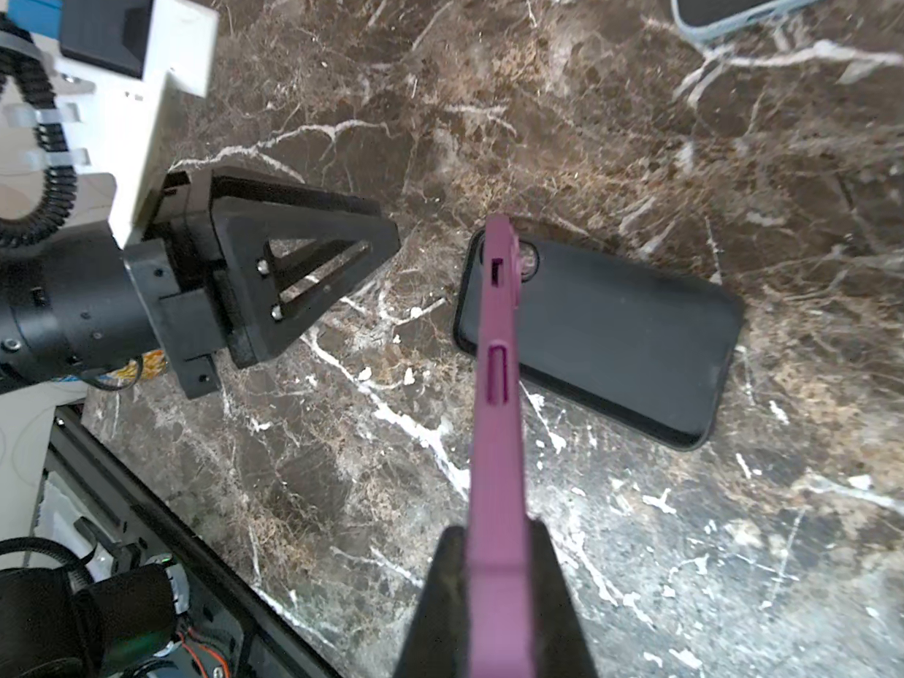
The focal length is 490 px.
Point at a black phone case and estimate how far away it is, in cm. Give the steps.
Position in the image: (626, 333)
Opposite edges: (593, 409), (635, 263)
Apparent span = √((635 − 593)² + (409 − 263)²) = 152 px
True span ≈ 7.3 cm
Distance from the camera = focal length × true span ÷ apparent span = 490 × 7.3 ÷ 152 = 23.5 cm
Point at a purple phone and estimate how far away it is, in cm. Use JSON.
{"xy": [499, 546], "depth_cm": 6.5}
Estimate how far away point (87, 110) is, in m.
0.182
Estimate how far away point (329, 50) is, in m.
0.391
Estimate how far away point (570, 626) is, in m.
0.067
